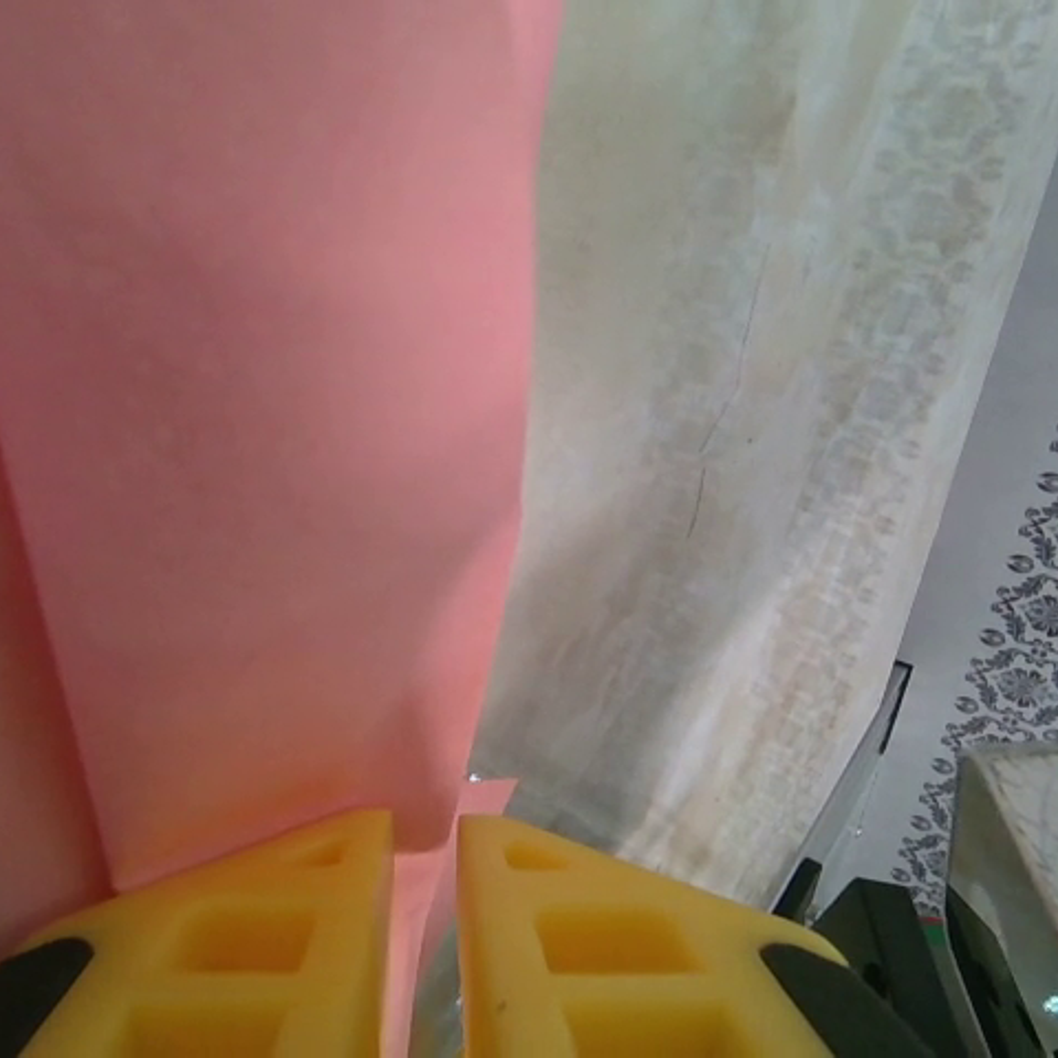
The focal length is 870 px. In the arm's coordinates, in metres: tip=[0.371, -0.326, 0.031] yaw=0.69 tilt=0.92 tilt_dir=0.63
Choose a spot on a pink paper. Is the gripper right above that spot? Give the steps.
Pink paper: pixel (241, 221)
Going straight down, the gripper lands at: (410, 842)
Gap right in the picture ≈ -0.010 m
Gap up in the picture ≈ 0.065 m
Picture right, in the arm's axes = (cos(yaw), sin(yaw)) = (cos(0.69), sin(0.69)) = (0.771, 0.637)
Picture up, in the arm's axes = (-sin(yaw), cos(yaw)) = (-0.637, 0.771)
Move = gap right × picture right + gap up × picture up = -0.010 × (0.771, 0.637) + 0.065 × (-0.637, 0.771) = (-0.049, 0.044) m
Goal = tip + move = (0.371, -0.326) + (-0.049, 0.044) = (0.322, -0.282) m
Length of the move = √((-0.049)² + 0.044²) = 0.066 m
Lined up (within 0.02 m)? 0.066 ≥ 0.02, so no
